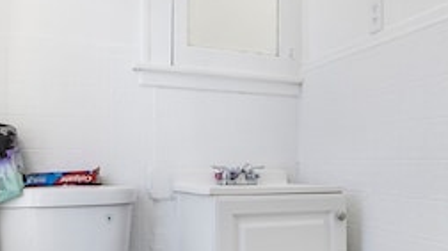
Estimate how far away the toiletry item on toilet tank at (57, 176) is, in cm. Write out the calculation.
Edge pixels: (23, 179), (100, 176)
Real span ≈ 25.0 cm
Span in pixels = √((100 - 23)² + (179 - 176)²) = 77 px
Focal length ≈ 450 px
Depth = focal length · real span / span in pixels = 450 · 25.0 / 77 = 146.1 cm
